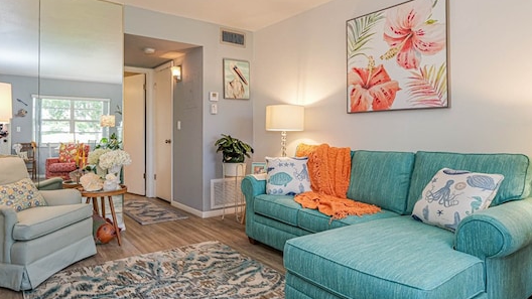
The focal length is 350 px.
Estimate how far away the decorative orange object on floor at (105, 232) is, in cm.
321.0
